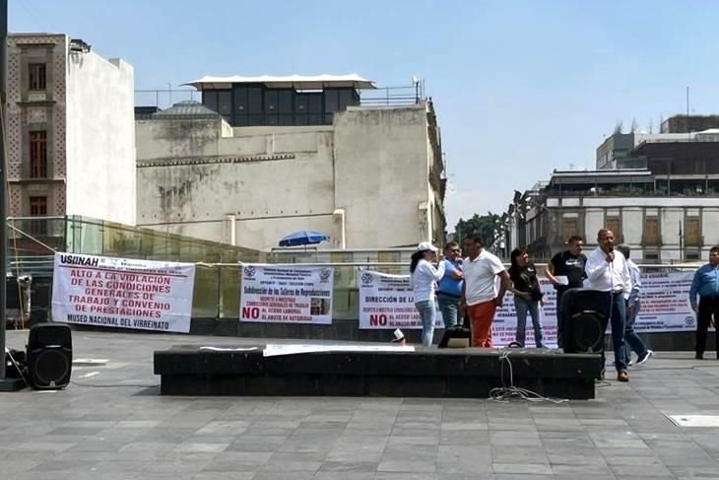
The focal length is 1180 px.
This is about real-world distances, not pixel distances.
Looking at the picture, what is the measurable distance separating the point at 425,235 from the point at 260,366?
1844 inches

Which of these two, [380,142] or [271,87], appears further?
[271,87]

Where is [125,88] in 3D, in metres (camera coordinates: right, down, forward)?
(-11.04, -7.16, 55.85)

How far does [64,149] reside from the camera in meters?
49.7

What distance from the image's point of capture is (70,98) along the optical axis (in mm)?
49815

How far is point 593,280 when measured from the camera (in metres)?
13.4

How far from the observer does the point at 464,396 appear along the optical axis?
483 inches

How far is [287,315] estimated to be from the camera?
949 inches

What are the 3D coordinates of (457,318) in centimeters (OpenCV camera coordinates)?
(143, 115, 1718)

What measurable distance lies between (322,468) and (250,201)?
52382mm

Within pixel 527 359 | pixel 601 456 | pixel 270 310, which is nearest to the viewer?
pixel 601 456

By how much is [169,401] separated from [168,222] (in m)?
50.1

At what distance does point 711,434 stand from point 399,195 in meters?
49.5

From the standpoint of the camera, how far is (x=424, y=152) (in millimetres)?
58970

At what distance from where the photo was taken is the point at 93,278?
2468cm

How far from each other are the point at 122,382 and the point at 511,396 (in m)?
4.82

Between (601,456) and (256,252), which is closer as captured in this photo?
(601,456)

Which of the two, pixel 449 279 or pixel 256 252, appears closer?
pixel 449 279

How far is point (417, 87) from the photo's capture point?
6183 centimetres

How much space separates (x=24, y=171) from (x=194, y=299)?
27.6 meters

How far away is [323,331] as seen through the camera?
23689 millimetres

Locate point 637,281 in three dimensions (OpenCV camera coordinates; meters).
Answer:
(3.88, 0.58, 16.35)

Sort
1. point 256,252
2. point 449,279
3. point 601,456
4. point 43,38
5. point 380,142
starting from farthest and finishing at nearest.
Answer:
point 380,142, point 43,38, point 256,252, point 449,279, point 601,456
